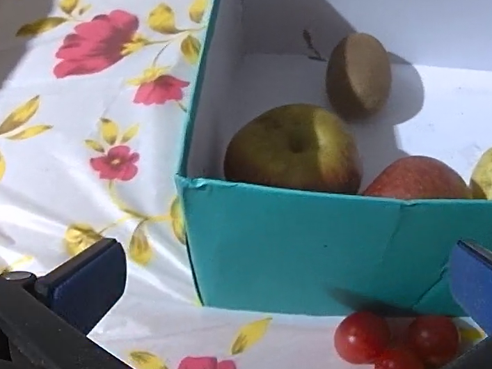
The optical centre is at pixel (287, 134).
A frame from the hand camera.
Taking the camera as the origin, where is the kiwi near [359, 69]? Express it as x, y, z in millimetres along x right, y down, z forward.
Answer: (48, -31, 330)
